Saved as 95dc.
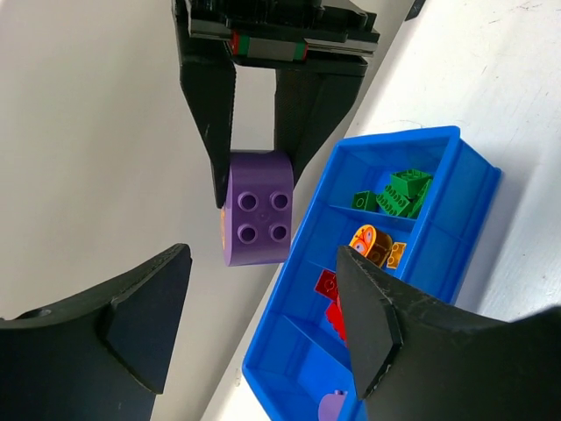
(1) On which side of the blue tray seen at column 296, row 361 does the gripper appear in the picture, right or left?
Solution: left
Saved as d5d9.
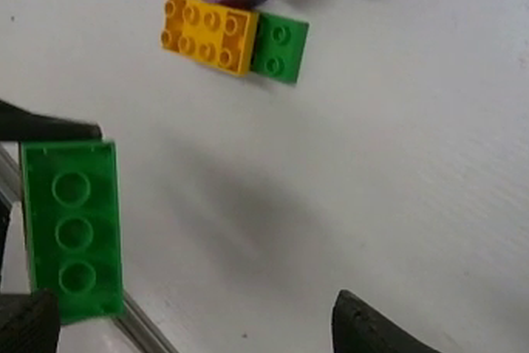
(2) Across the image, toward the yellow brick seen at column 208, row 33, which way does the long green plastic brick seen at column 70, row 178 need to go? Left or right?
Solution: right
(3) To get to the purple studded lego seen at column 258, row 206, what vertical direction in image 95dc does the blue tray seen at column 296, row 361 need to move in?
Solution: up
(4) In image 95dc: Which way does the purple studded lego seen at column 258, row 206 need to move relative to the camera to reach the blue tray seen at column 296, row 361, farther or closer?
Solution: farther
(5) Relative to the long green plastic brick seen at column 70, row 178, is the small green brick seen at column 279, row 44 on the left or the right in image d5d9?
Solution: right
